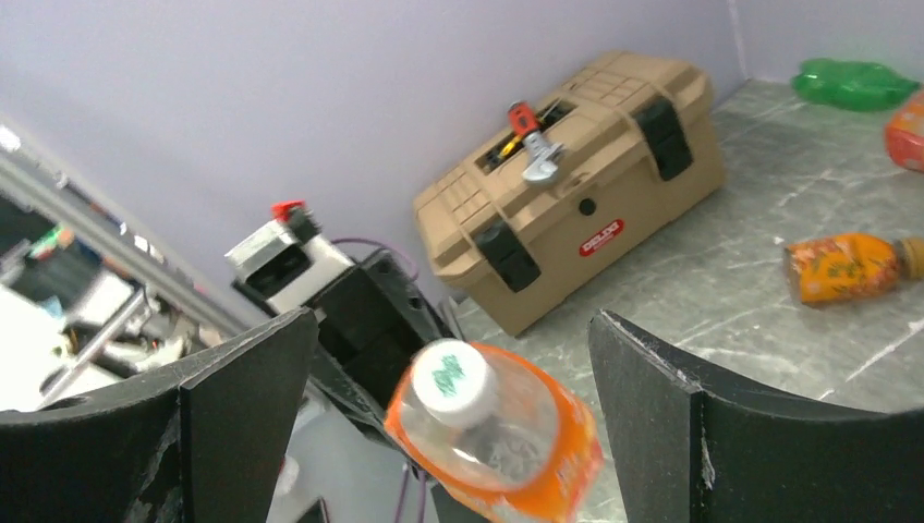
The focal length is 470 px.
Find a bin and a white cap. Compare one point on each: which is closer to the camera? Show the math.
Bin: pixel (521, 240), depth ≈ 62.6 cm
White cap: pixel (453, 381), depth ≈ 18.4 cm
Comparison: 18.4 < 62.6
Closer to the camera: white cap
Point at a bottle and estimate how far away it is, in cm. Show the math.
Pixel: (845, 267)
Edge pixels: (851, 233), (860, 296)
Size in the image = √((860 − 851)² + (296 − 233)²) = 64 px
Actual size ≈ 6.6 cm
Depth = focal length × actual size / size in the image = 470 × 6.6 / 64 = 48.5 cm
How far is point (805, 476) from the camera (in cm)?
5.5
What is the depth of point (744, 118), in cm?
79.8
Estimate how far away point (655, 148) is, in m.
0.614
